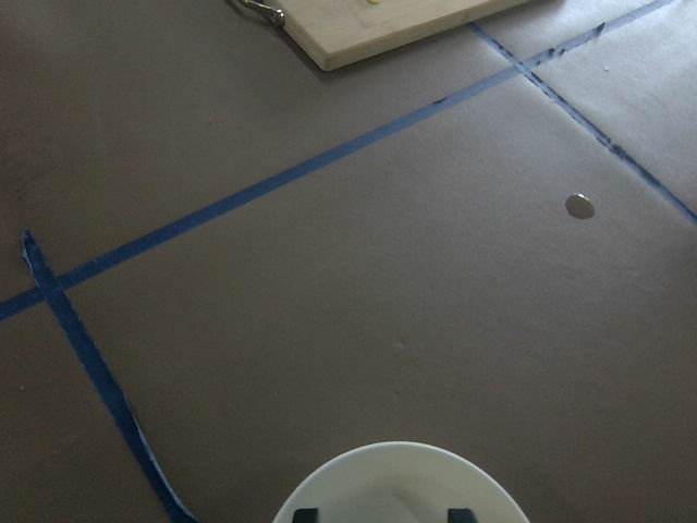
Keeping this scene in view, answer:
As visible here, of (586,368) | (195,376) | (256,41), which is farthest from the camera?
(256,41)

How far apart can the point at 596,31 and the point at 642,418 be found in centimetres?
38.7

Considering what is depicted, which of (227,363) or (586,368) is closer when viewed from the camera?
(227,363)

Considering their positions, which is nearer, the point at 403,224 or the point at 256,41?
the point at 403,224

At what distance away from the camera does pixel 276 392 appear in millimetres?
266

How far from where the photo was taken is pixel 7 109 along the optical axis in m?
0.329

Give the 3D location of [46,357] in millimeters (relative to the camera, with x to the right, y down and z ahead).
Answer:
(-153, 47, 256)

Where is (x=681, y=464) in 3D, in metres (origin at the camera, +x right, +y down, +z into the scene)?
(0.187, 0.113, 0.283)

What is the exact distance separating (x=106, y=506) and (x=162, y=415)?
45 mm

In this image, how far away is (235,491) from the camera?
0.240 m

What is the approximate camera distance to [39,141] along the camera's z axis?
321 millimetres

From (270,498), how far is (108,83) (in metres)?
0.296

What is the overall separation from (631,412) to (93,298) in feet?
1.024

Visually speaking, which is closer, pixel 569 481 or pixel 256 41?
pixel 569 481

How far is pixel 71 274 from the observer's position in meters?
0.281

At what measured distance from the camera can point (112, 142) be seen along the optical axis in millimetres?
330

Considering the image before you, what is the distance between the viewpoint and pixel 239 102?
36.7 centimetres

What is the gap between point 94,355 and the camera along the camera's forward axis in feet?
0.854

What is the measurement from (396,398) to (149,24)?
1.106 ft

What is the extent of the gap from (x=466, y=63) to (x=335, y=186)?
18.7 centimetres

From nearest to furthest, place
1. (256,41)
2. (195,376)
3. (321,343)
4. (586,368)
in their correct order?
(195,376)
(321,343)
(586,368)
(256,41)

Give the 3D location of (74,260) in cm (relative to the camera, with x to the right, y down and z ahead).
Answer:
(-15.4, -0.2, 28.5)

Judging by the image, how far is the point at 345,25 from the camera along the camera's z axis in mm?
412
